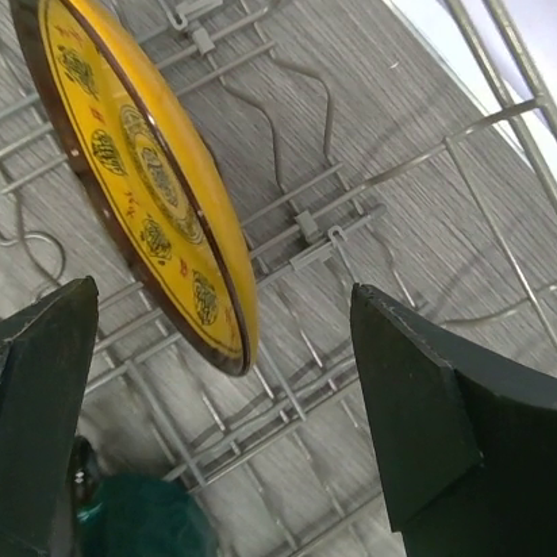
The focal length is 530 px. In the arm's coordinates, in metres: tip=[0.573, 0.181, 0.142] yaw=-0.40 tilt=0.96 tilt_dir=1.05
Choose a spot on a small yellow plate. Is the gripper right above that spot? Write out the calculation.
Small yellow plate: at (141, 161)
Going straight down, the gripper lands at: (221, 295)
Offset right in the image ≈ -0.023 m
Offset up in the image ≈ 0.048 m
Image right, in the arm's axes = (cos(yaw), sin(yaw)) = (cos(-0.40), sin(-0.40)) = (0.921, -0.389)
Image up, in the arm's axes = (-sin(yaw), cos(yaw)) = (0.389, 0.921)
Move = offset right × image right + offset up × image up = -0.023 × (0.921, -0.389) + 0.048 × (0.389, 0.921) = (-0.003, 0.053) m
New position = tip + move = (0.573, 0.181) + (-0.003, 0.053) = (0.570, 0.234) m
Distance to move = √((-0.003)² + 0.053²) = 0.053 m
Lined up (within 0.02 m)? 0.053 ≥ 0.02, so no
